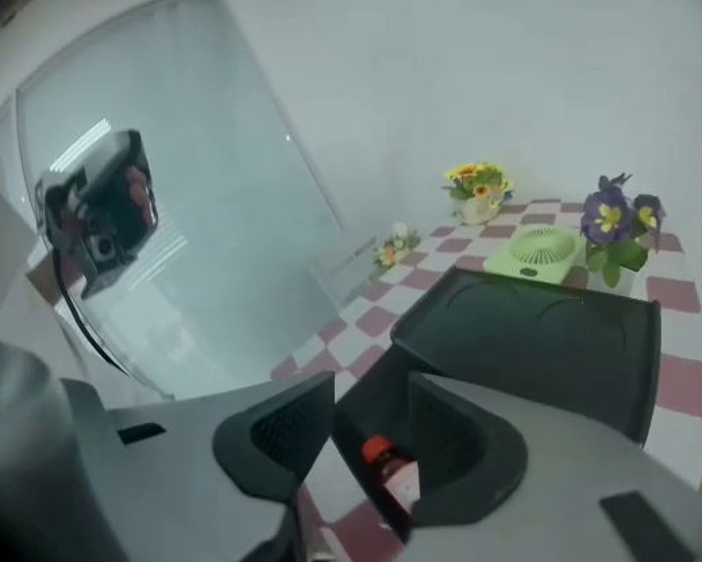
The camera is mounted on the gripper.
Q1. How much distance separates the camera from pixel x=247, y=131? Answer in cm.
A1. 64.9 cm.

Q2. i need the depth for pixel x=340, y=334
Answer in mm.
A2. 395 mm.

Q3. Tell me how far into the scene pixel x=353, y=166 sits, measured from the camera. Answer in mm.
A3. 816 mm.

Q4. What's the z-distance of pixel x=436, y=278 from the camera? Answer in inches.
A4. 15.7 in.

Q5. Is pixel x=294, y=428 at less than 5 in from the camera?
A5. Yep.

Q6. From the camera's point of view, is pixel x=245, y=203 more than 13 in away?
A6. Yep.

